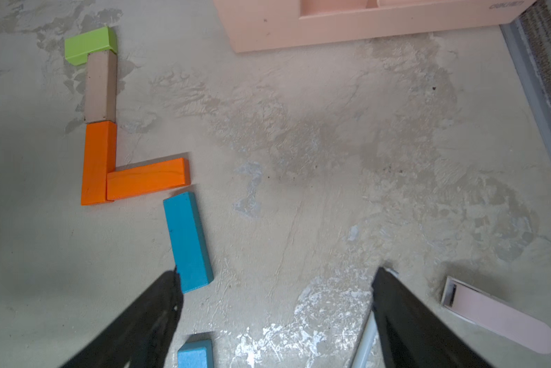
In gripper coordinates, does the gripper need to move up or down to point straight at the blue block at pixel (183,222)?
down
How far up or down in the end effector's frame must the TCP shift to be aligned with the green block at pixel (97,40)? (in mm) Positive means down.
-79
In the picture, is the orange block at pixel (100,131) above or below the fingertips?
above
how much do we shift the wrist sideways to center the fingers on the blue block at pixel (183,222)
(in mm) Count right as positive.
-98
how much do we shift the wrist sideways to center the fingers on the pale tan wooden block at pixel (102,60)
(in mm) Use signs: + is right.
-224
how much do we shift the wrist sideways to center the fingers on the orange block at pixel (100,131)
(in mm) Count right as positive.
-211
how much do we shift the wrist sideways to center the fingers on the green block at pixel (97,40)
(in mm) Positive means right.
-235
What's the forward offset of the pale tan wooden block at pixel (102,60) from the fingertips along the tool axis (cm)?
25.3
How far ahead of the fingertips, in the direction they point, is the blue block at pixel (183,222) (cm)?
12.7
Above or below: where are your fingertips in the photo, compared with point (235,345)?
above
